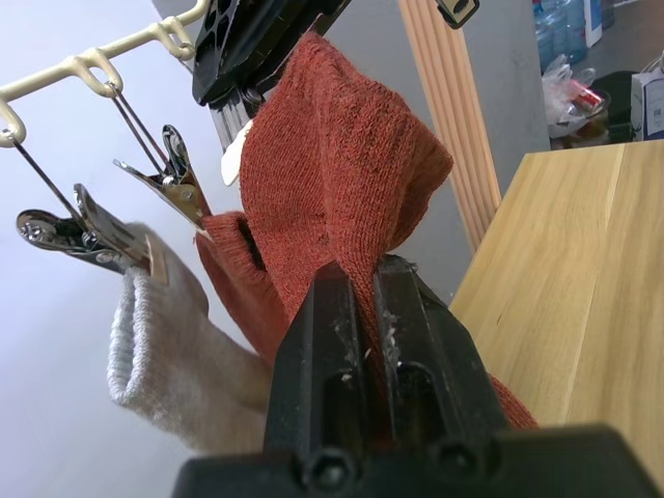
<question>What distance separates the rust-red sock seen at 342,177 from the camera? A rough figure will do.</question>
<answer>9cm.</answer>
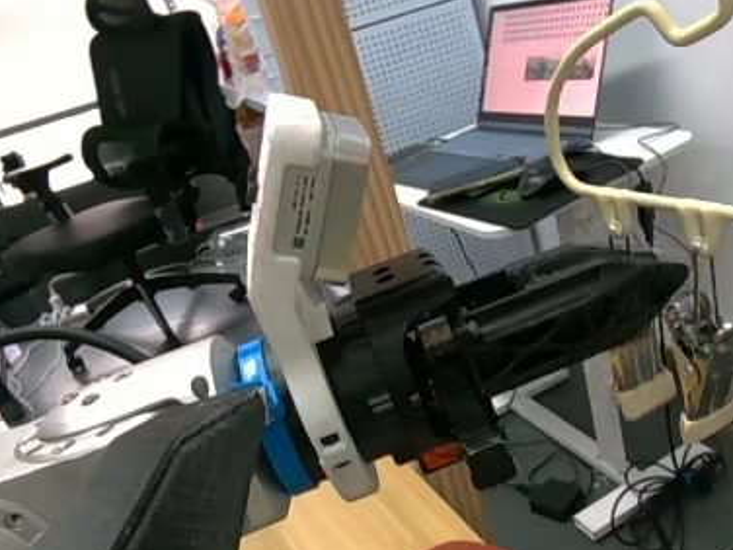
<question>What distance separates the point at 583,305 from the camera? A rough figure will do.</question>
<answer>23cm.</answer>
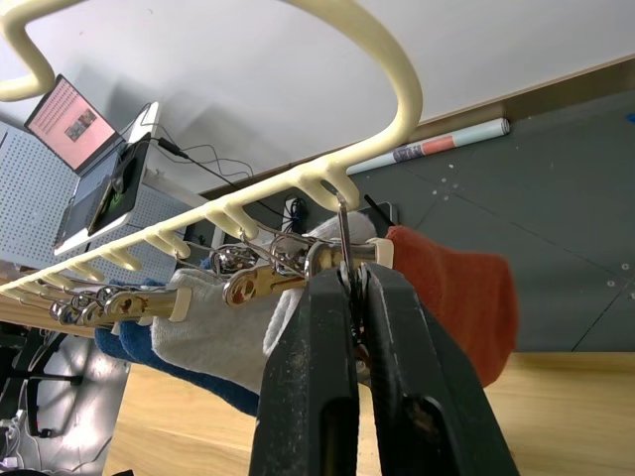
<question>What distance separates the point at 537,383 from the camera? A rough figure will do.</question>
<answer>27cm.</answer>
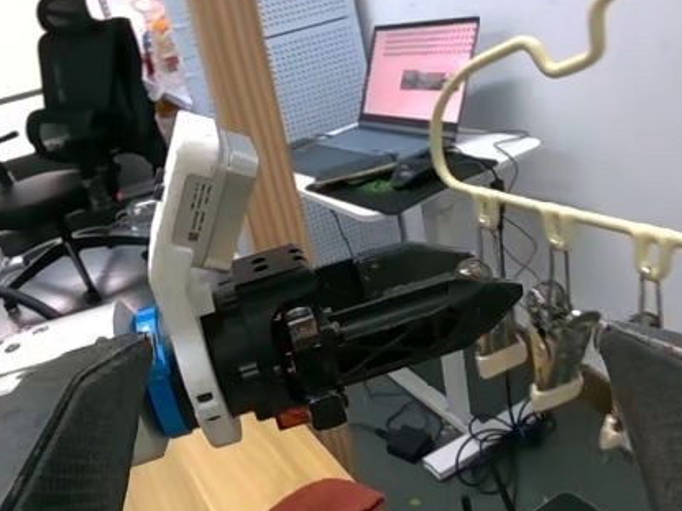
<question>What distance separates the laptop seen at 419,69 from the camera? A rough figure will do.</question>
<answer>137cm.</answer>
